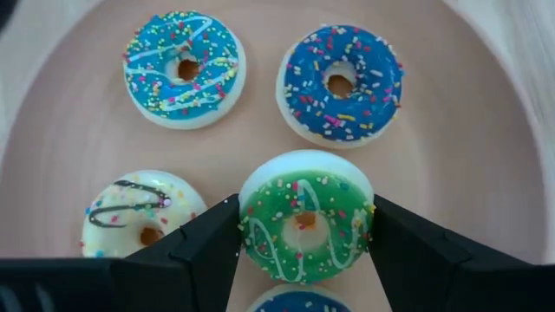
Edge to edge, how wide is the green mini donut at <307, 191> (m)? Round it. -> 0.04 m
